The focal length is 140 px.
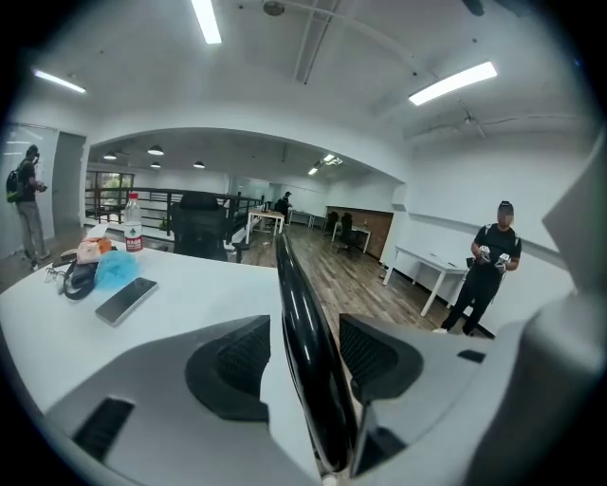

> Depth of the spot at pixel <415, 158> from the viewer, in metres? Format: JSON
{"answer_m": 2.64}
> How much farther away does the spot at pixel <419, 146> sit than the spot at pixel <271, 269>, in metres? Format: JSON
{"answer_m": 1.92}
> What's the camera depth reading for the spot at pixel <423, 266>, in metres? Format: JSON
{"answer_m": 2.52}
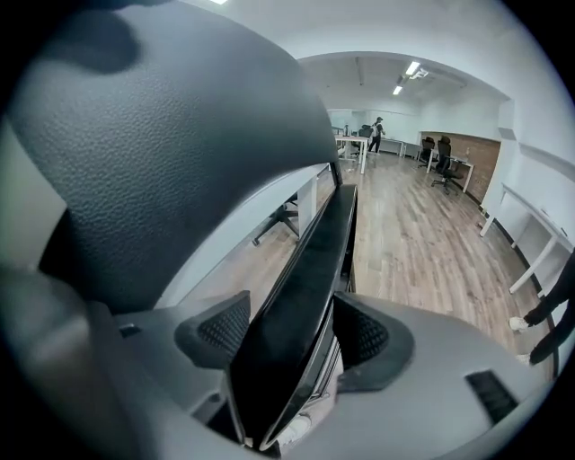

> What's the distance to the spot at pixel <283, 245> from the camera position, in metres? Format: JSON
{"answer_m": 1.19}
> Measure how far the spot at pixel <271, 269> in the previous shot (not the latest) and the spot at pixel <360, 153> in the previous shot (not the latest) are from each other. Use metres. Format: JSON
{"answer_m": 2.96}
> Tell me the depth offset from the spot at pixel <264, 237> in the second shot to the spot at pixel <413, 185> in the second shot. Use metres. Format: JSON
{"answer_m": 0.82}
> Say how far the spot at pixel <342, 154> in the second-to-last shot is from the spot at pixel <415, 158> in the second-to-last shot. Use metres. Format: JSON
{"answer_m": 1.97}
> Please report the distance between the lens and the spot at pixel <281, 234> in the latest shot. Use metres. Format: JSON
{"answer_m": 1.31}
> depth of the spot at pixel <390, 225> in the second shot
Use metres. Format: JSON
{"answer_m": 1.26}
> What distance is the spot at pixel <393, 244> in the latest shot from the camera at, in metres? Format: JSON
{"answer_m": 1.04}
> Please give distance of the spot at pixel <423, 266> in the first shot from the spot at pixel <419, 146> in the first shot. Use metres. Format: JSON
{"answer_m": 2.83}
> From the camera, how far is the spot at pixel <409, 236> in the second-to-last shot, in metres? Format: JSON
{"answer_m": 2.96}
